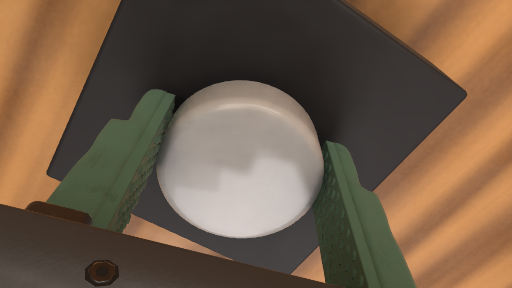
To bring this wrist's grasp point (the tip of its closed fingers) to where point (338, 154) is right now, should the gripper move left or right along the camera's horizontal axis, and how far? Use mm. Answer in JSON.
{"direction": "right", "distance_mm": 35}

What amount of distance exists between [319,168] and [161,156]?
0.054m

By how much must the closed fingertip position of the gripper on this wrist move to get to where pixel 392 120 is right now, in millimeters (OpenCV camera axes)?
(60, -8, 3)

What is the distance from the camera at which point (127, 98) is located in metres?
0.152

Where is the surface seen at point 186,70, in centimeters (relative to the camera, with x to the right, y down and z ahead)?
(-2.6, -2.8, 14.6)

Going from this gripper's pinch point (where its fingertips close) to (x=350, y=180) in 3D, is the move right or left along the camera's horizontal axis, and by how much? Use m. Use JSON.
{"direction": "right", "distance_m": 0.036}

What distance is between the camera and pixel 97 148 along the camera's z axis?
10.1 cm

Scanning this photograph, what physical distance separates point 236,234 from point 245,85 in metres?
0.057

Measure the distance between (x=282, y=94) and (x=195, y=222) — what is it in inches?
2.28

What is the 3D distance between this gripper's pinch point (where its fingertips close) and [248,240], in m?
0.062

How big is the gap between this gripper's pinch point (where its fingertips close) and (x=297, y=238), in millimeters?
65

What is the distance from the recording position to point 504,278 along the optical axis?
288 millimetres

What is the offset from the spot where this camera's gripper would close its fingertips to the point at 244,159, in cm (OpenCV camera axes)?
(0.0, 0.7, -2.2)

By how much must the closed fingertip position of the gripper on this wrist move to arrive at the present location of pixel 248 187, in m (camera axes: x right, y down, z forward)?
(0.002, 0.018, -0.016)

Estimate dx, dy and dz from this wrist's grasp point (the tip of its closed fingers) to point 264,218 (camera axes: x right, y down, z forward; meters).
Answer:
(0.007, 0.030, -0.009)

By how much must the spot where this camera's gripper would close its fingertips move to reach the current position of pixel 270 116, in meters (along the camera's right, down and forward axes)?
(0.009, -0.007, -0.030)

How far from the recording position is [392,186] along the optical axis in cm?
24.6

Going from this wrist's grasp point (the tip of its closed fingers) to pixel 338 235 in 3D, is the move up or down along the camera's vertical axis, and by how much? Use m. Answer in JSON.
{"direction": "down", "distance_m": 0.029}

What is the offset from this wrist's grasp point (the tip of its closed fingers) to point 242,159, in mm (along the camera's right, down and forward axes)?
(0, 7, -22)

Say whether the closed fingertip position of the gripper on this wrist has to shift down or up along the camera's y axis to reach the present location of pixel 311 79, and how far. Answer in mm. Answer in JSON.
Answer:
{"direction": "up", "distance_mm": 23}
